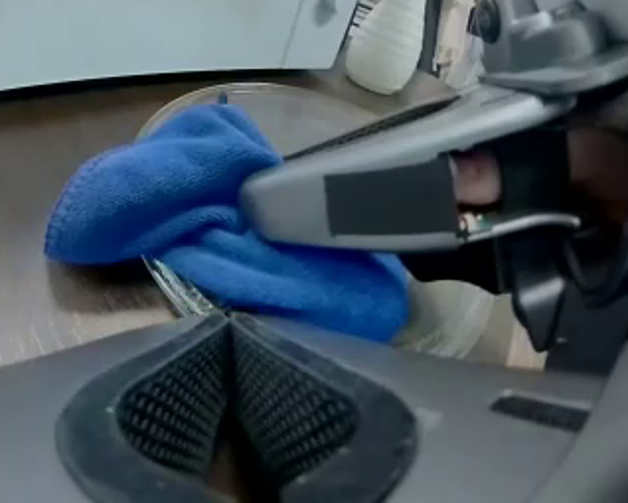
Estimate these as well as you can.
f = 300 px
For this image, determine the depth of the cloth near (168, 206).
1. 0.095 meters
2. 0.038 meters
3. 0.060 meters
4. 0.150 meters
1
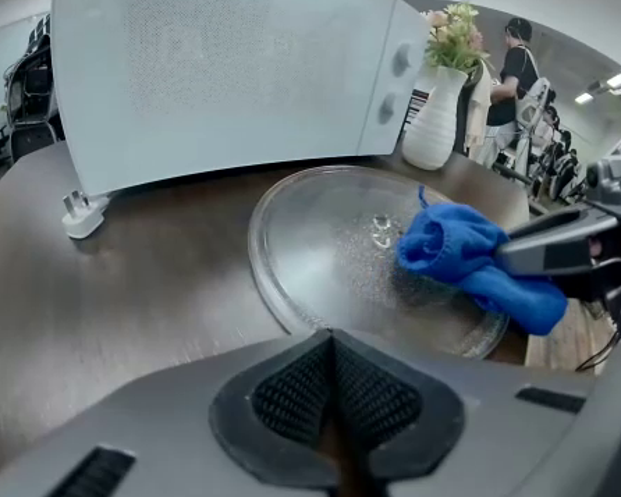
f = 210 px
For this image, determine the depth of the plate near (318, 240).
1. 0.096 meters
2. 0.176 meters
2
